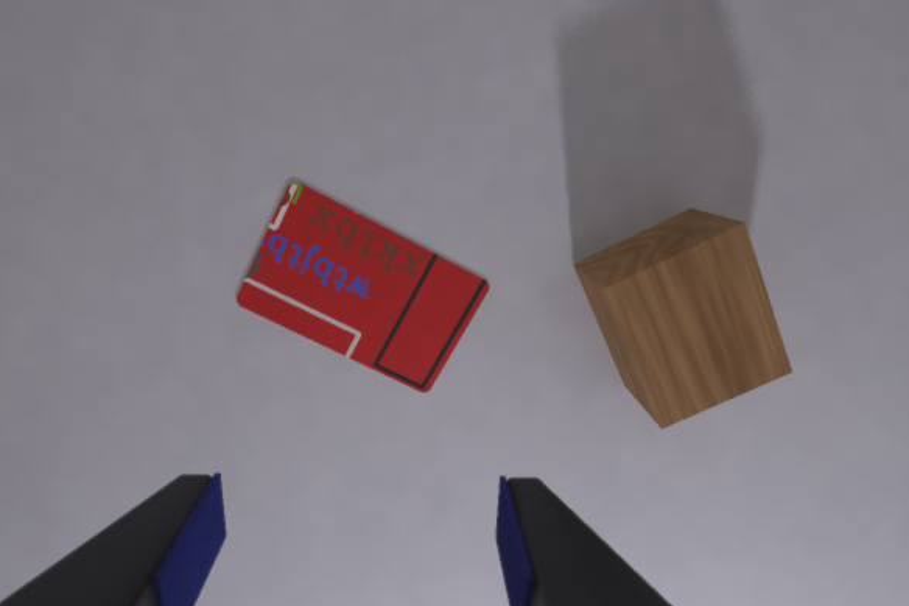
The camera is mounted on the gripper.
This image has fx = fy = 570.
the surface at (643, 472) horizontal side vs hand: right
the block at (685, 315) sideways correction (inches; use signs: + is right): 4.1
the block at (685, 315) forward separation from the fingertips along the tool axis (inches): 2.9
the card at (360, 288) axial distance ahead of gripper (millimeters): 107
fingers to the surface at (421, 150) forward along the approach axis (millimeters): 108
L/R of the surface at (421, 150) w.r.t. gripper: right
